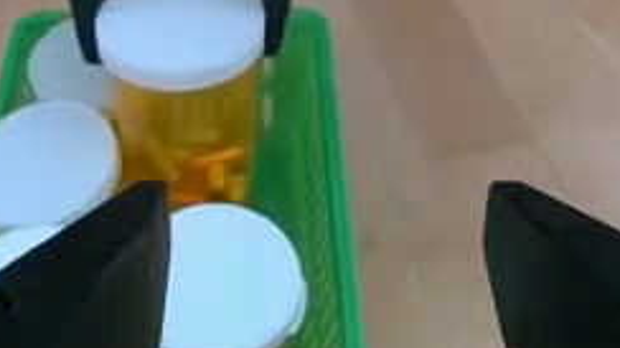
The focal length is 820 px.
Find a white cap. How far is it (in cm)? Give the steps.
Position in the image: (181, 19)
Edges: (97, 30), (262, 30)
Size in pixels = 262 − 97 = 165 px
True size ≈ 4.4 cm
Depth = focal length × true size ÷ size in pixels = 820 × 4.4 ÷ 165 = 21.9 cm
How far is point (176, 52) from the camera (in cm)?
21.1
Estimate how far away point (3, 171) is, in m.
0.232
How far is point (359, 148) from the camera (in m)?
0.328
